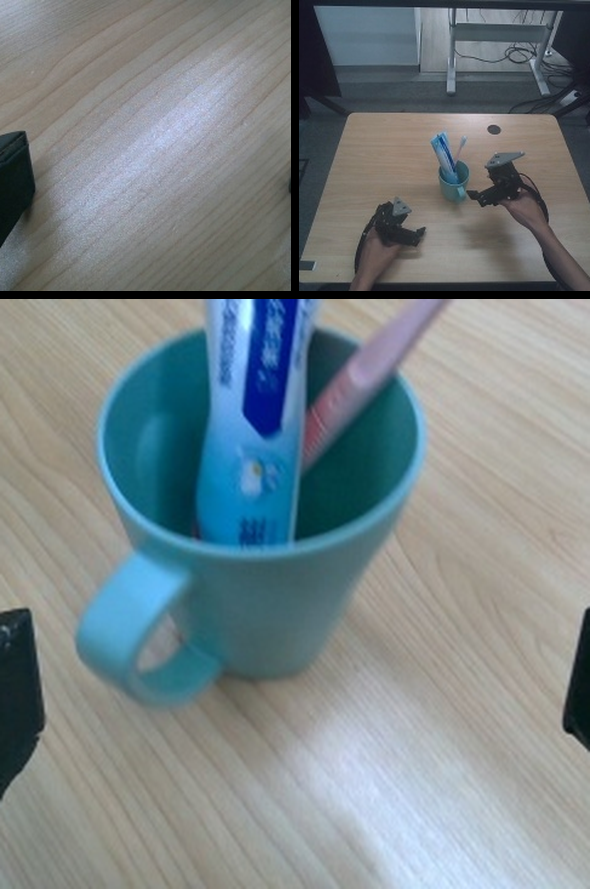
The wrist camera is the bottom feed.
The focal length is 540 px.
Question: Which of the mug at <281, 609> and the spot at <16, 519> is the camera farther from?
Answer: The spot at <16, 519>

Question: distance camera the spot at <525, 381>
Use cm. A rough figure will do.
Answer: 31 cm

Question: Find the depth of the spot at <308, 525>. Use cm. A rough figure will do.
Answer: 23 cm

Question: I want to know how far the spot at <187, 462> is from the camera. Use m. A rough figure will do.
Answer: 0.19 m

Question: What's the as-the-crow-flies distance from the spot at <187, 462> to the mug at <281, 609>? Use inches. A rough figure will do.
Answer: 3 in

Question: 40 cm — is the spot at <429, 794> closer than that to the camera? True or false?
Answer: True

